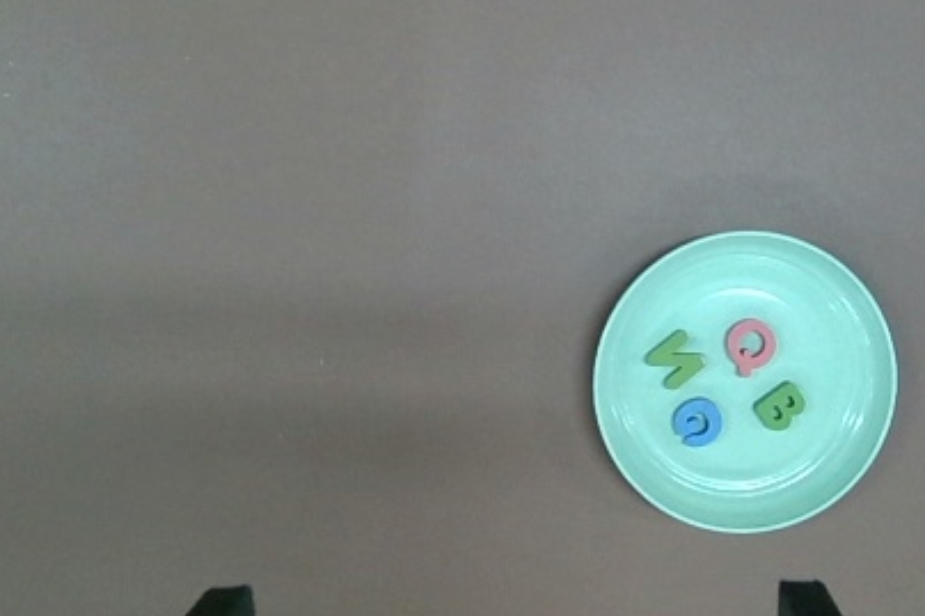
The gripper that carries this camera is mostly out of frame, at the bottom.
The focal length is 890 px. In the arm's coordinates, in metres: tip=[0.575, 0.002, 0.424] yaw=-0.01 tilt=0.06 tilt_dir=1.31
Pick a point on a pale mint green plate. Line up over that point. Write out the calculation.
Pale mint green plate: pixel (745, 358)
Going straight down, the gripper lands at: (543, 332)
Gap right in the image ≈ 0.133 m
Gap up in the image ≈ -0.019 m
Image right, in the arm's axes = (cos(yaw), sin(yaw)) = (cos(-0.01), sin(-0.01)) = (1.000, -0.010)
Image up, in the arm's axes = (-sin(yaw), cos(yaw)) = (0.010, 1.000)
Move = gap right * image right + gap up * image up = 0.133 * (1.000, -0.010) + (-0.019) * (0.010, 1.000) = (0.133, -0.020) m
Goal = tip + move = (0.575, 0.002) + (0.133, -0.020) = (0.708, -0.018) m
Distance to move = sqrt(0.133^2 + (-0.020)^2) = 0.134 m
Lined up already (within 0.02 m)? 0.134 >= 0.02, so no
